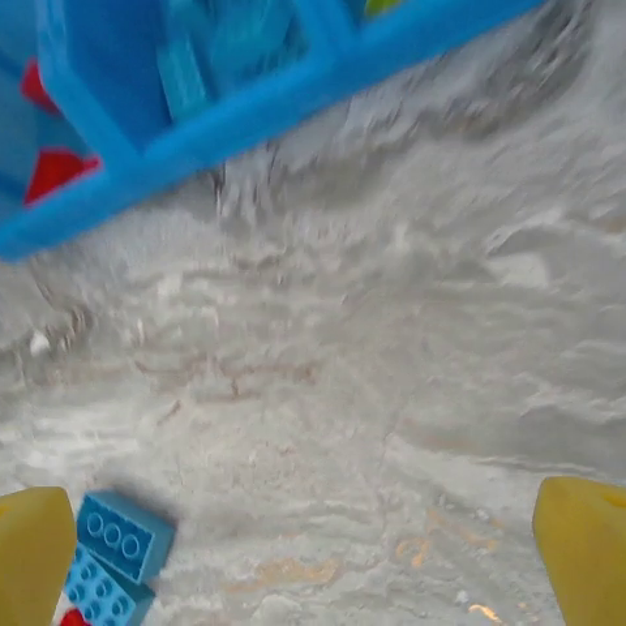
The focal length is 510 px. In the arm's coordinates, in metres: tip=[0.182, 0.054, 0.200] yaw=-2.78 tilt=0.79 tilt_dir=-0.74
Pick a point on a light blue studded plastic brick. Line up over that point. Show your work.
Light blue studded plastic brick: at (129, 537)
Spot straight below the gripper: (457, 461)
Offset right in the picture ≈ -0.197 m
Offset up in the picture ≈ -0.045 m
Picture right, in the arm's axes = (cos(yaw), sin(yaw)) = (cos(-2.78), sin(-2.78)) = (-0.935, -0.354)
Picture up, in the arm's axes = (-sin(yaw), cos(yaw)) = (0.354, -0.935)
Move = offset right × picture right + offset up × picture up = -0.197 × (-0.935, -0.354) + (-0.045) × (0.354, -0.935) = (0.168, 0.112) m
Goal = tip + move = (0.182, 0.054) + (0.168, 0.112) = (0.350, 0.166) m
Distance to move = √(0.168² + 0.112²) = 0.202 m
Lined up before moving (within 0.02 m)? 0.202 ≥ 0.02, so no
